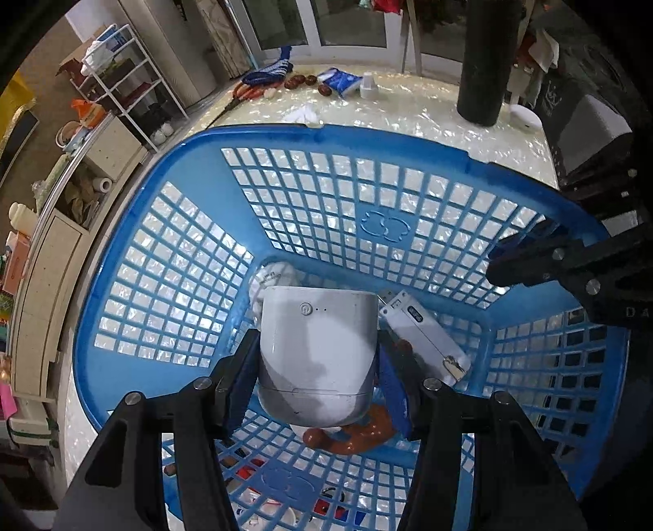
[INFO] blue basket (x, y): column 261, row 139
